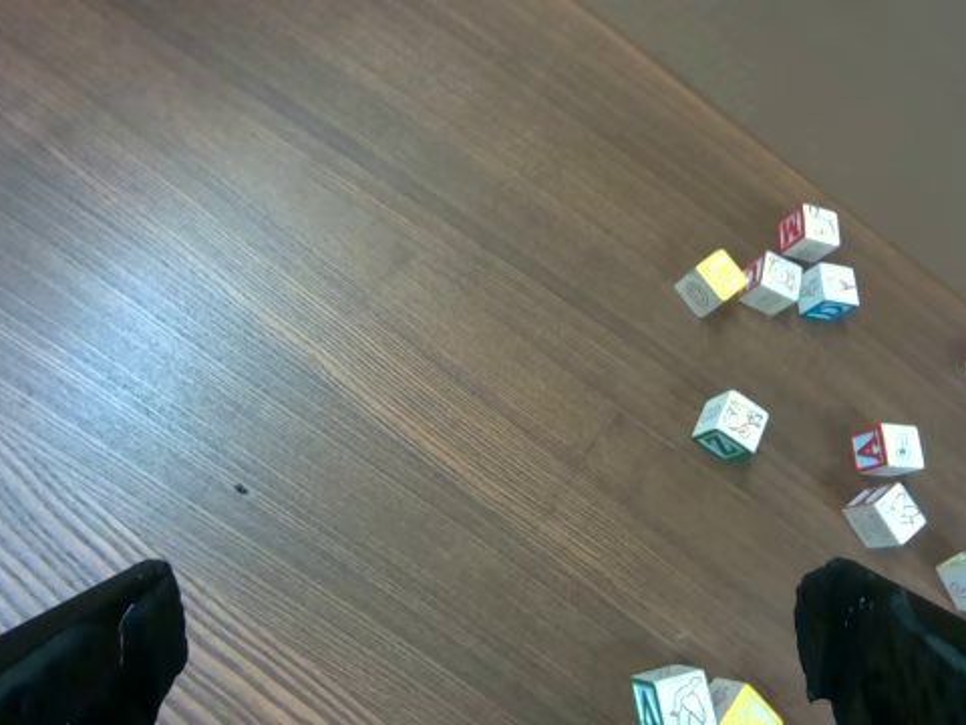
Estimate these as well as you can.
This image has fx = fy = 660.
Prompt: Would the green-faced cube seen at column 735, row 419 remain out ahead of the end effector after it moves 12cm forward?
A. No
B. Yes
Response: B.

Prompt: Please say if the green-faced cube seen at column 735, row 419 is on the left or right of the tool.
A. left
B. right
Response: B.

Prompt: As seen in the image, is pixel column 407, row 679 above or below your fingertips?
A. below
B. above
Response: A.

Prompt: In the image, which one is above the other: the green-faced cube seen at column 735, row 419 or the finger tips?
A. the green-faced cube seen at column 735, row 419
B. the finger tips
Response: A.

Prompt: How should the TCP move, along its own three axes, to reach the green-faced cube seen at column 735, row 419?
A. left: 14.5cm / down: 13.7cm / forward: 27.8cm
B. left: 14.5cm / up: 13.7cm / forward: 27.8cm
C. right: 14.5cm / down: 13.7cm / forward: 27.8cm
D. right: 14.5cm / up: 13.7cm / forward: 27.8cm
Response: C.

